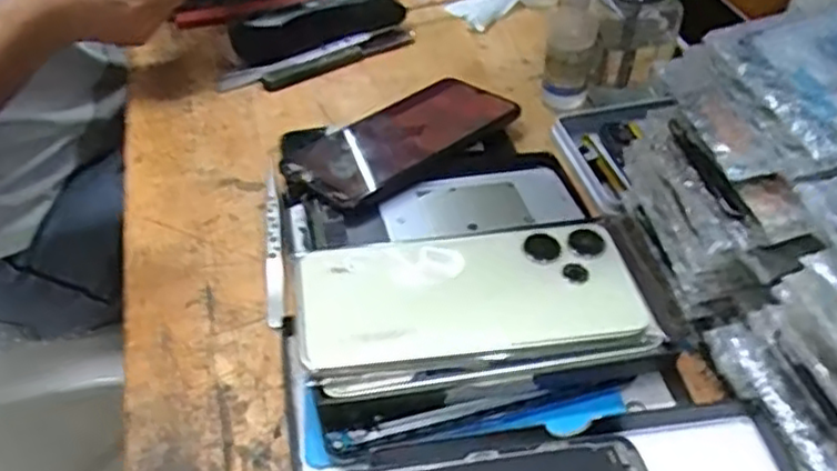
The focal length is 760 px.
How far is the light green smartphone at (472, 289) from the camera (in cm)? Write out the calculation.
Edges: (298, 314), (633, 280)
Real size parallel to the image plane ≈ 16.9 cm
Size in pixels = √((633 − 298)² + (314 − 280)²) = 337 px
Depth = focal length × real size ÷ size in pixels = 760 × 16.9 ÷ 337 = 38.1 cm
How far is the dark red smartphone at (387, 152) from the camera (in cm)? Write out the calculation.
Edges: (310, 190), (509, 99)
Real size parallel to the image plane ≈ 14.9 cm
Size in pixels = √((509 − 310)² + (190 − 99)²) = 219 px
Depth = focal length × real size ÷ size in pixels = 760 × 14.9 ÷ 219 = 51.7 cm
